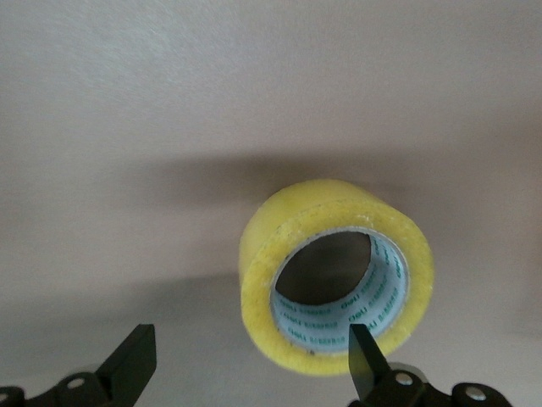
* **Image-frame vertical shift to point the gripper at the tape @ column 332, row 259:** up
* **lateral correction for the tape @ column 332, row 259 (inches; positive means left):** -2.0
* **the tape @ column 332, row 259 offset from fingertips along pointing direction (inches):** 2.4
